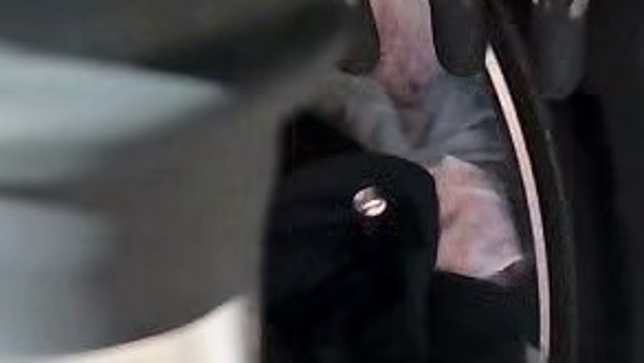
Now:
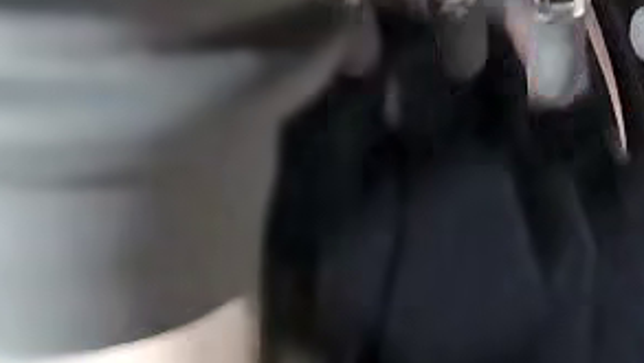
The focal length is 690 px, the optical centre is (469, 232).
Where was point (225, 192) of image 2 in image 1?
on the gripper
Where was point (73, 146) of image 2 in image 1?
on the gripper
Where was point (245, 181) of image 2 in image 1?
on the gripper
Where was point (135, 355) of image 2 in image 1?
on the gripper
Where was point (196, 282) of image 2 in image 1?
on the gripper
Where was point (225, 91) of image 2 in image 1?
on the gripper
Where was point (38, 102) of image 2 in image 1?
on the gripper
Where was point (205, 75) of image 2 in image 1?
on the gripper
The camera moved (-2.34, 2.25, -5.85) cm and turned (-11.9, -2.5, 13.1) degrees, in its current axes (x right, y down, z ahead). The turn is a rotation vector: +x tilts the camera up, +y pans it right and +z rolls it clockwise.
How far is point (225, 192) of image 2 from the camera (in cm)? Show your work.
Same point in image 1: it moves with the camera, so can't triangulate
Depth by eye ≈ 6.8 cm
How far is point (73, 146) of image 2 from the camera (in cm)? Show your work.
Same point in image 1: it moves with the camera, so can't triangulate
Depth by eye ≈ 5.7 cm
